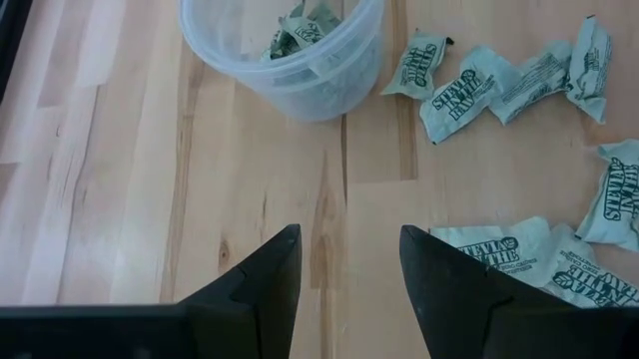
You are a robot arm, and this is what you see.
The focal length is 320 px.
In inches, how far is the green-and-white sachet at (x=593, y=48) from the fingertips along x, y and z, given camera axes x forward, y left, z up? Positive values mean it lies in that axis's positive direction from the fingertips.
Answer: [2.4, -5.3, 3.6]
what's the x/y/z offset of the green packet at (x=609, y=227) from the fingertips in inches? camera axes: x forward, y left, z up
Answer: [1.7, -5.0, -0.1]
